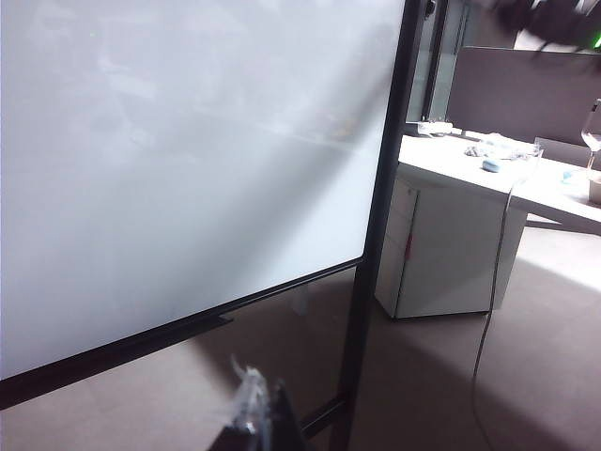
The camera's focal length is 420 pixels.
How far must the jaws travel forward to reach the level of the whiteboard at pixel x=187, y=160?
About 38.0 centimeters
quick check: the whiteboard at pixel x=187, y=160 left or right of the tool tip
Left
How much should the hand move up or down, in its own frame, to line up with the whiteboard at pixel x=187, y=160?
8.4 centimeters down
